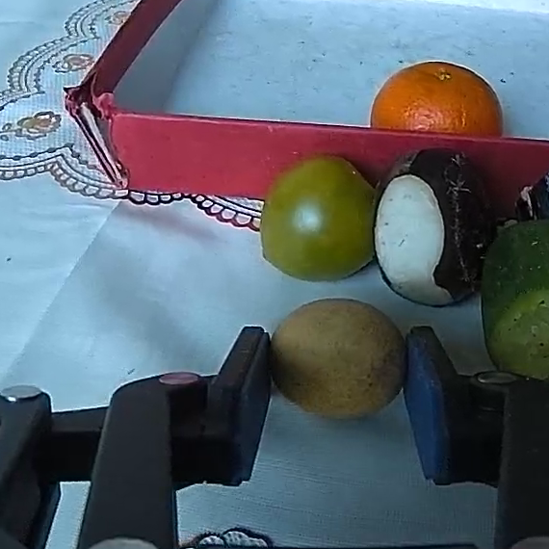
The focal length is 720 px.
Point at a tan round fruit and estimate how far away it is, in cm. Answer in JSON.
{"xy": [335, 358], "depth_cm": 14.0}
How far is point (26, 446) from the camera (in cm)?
8.1
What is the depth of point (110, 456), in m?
0.079
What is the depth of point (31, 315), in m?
0.181
